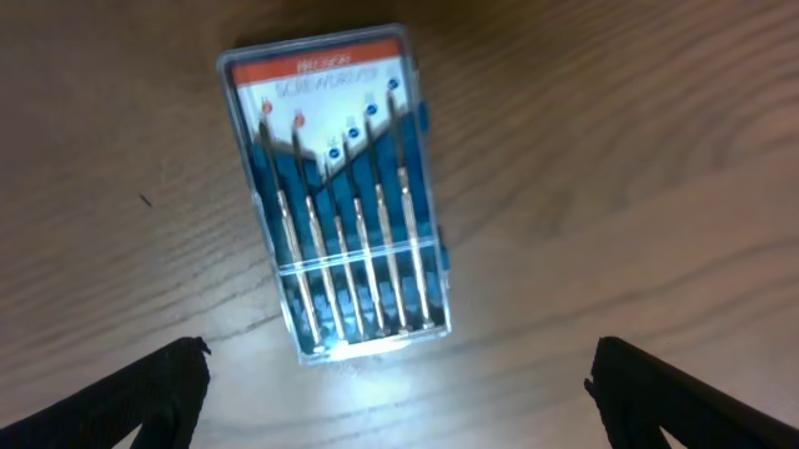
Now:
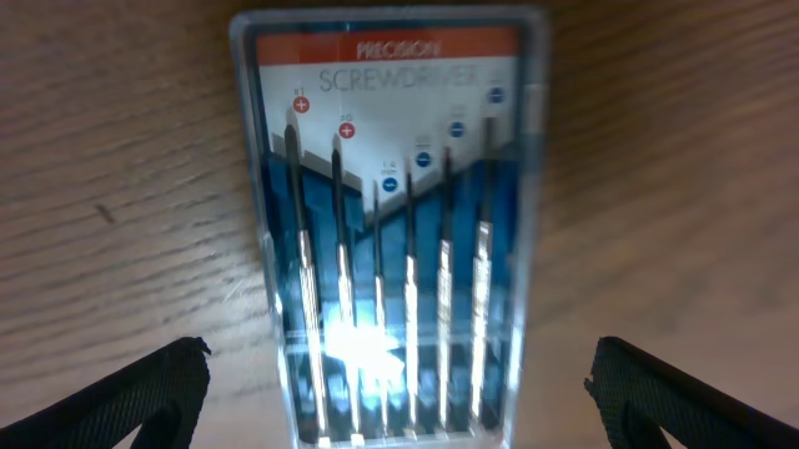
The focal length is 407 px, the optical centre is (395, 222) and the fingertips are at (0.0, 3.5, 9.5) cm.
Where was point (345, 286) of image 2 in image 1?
[315, 225]
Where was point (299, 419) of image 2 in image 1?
[299, 336]
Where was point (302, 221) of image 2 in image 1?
[279, 184]
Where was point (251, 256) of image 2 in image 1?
[249, 220]
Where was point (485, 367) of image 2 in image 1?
[424, 276]
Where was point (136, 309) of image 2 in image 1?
[174, 269]
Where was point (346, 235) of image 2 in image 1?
[309, 190]
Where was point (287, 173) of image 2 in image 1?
[264, 154]
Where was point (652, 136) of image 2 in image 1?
[504, 97]
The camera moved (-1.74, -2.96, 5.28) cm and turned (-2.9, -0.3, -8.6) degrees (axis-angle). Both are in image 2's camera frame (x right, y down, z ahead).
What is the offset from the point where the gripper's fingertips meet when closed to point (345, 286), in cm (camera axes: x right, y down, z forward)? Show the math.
Same point in image 1: (315, 225)
Lens distortion: small
Without the rotation = (315, 225) rotated by (2.9, 0.3, 8.6) degrees = (319, 193)
Shift in y = 193 - 286 = -93 px
Pixels from centre = 193 - 222 = -29 px
Depth = (focal length × move down - pixels from centre × move ahead) / shift = (407 × (-2.96) - (-29) × 5.28) / (-93) = (-1204.72 - (-153.12)) / (-93) = -1051.6 / (-93) = 11.3 cm
Right of the camera = (x - centre x) × depth / focal length = (345 - 395) × 11.3 / 407 = -1.4 cm
Down from the camera = (y - centre y) × depth / focal length = (286 - 222) × 11.3 / 407 = 1.8 cm
Offset = (right, down, depth) - fingertips = (-1.4, 1.8, 11.3) - (0.0, 3.5, 9.5) = (-1.4, -1.7, 1.8) cm
Would the fingertips close on that exact spot? no
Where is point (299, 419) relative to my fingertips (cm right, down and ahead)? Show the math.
Same point in image 1: (299, 336)
Lens distortion: small
Without the rotation = (299, 336) rotated by (2.9, 0.3, 8.6) degrees = (288, 299)
Shift in y = 299 - 419 = -120 px
Pixels from centre = 299 - 222 = 77 px
Depth = (focal length × move down - pixels from centre × move ahead) / shift = (407 × (-2.96) - 77 × 5.28) / (-120) = (-1204.72 - 406.56) / (-120) = -1611.28 / (-120) = 13.4 cm
Right of the camera = (x - centre x) × depth / focal length = (299 - 395) × 13.4 / 407 = -3.2 cm
Down from the camera = (y - centre y) × depth / focal length = (419 - 222) × 13.4 / 407 = 6.5 cm
Offset = (right, down, depth) - fingertips = (-3.2, 6.5, 13.4) - (0.0, 3.5, 9.5) = (-3.2, 3.0, 3.9) cm
Would the fingertips close on that exact spot? no
